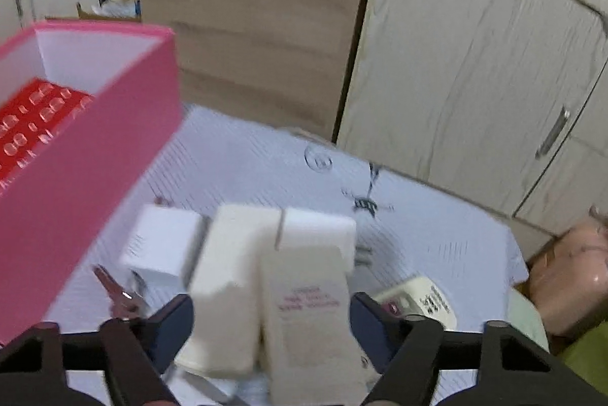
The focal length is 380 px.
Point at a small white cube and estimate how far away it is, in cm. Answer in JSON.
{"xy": [161, 250], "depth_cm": 25.6}
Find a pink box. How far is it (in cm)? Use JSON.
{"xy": [11, 262], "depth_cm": 19.5}
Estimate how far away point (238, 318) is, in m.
0.226
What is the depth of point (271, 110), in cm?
74.9
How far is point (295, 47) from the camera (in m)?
0.627
